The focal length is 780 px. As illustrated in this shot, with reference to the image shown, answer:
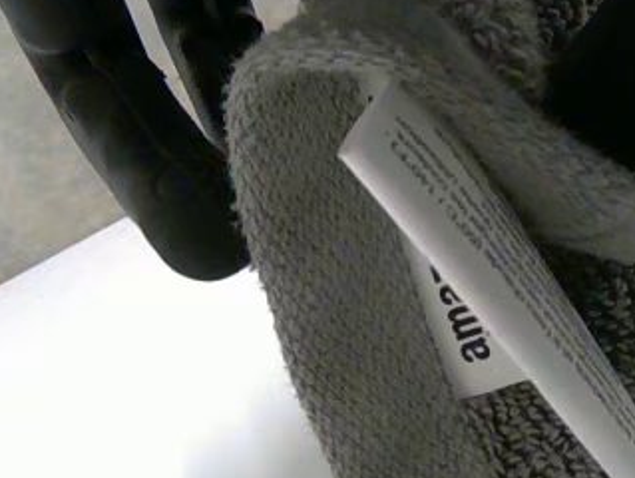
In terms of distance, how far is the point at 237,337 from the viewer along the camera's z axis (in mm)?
289

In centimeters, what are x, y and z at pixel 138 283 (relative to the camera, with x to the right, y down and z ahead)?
(-8.9, 2.3, 40.9)

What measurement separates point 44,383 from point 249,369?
0.127m

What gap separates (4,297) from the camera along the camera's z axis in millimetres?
517

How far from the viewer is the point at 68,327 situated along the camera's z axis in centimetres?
39.7

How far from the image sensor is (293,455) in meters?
0.205

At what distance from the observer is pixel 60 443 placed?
28.5 centimetres

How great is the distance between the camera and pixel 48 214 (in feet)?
1.806

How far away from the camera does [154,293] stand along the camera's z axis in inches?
14.98

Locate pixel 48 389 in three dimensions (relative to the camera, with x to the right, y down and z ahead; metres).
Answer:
(-0.109, 0.063, 0.337)

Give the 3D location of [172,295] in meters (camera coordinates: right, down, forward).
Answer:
(-0.064, 0.026, 0.365)

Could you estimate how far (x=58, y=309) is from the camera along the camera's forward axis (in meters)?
0.435

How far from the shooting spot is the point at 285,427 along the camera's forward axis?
0.219m
